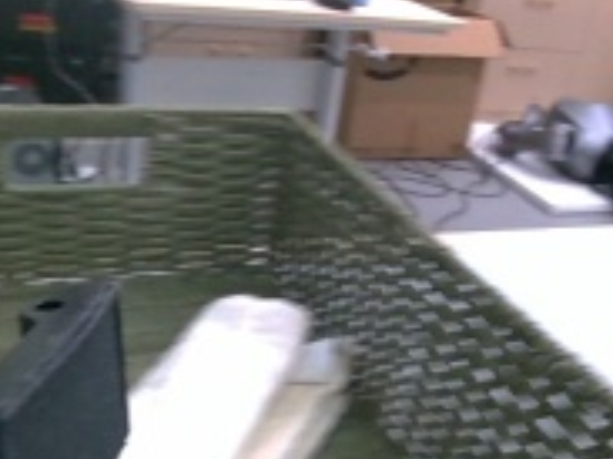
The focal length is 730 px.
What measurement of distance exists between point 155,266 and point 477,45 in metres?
2.258

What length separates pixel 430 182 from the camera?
2551 millimetres

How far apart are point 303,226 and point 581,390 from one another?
229mm

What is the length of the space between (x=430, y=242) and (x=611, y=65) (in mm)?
3219

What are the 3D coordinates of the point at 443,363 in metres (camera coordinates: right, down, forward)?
(0.059, 0.058, 0.311)

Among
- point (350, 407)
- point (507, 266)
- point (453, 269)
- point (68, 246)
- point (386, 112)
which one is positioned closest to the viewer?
point (453, 269)

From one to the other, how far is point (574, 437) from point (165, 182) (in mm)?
293

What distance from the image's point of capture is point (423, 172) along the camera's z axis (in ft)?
8.632

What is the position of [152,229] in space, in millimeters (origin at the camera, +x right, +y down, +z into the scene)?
(-98, 1, 462)

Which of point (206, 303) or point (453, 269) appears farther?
point (206, 303)

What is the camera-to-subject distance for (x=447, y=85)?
8.599ft

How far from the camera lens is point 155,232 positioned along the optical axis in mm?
464

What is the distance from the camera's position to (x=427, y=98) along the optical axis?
2.616 meters

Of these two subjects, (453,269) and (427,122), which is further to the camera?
(427,122)

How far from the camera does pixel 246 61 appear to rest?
6.652ft

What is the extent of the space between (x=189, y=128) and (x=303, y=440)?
0.203 m

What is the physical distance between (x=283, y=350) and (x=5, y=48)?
2456 mm

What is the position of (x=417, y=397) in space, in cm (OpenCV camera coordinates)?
(5.1, 7.8, 33.3)

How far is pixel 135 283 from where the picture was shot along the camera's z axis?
46.9 cm

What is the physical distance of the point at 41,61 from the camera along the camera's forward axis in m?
2.493

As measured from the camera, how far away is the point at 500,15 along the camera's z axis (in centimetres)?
290.1

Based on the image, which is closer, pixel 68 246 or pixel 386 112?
pixel 68 246

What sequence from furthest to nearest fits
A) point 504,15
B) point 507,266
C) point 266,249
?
point 504,15, point 507,266, point 266,249
